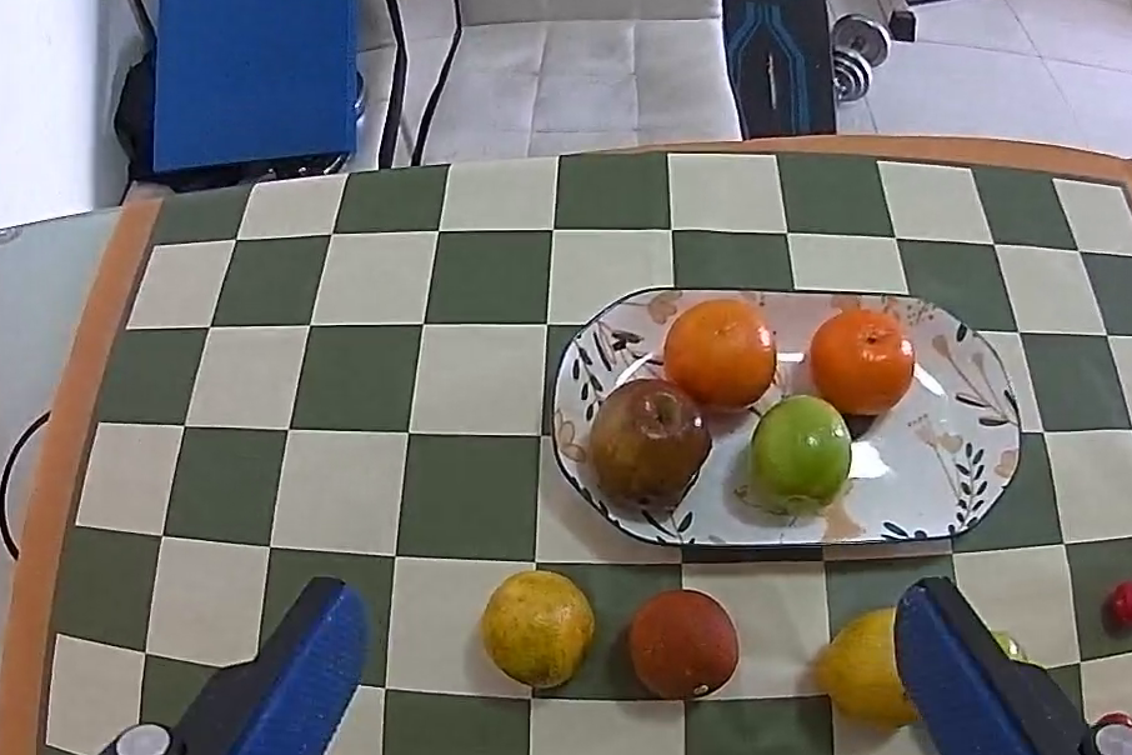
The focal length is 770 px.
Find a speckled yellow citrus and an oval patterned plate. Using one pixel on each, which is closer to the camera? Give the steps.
Speckled yellow citrus: at (541, 615), depth ~ 34.9 cm
Oval patterned plate: at (930, 469), depth ~ 42.9 cm
Compare the depths: 34.9 < 42.9
Closer: speckled yellow citrus
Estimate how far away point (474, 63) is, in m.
1.042
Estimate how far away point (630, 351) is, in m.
0.461
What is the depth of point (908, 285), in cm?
50.0
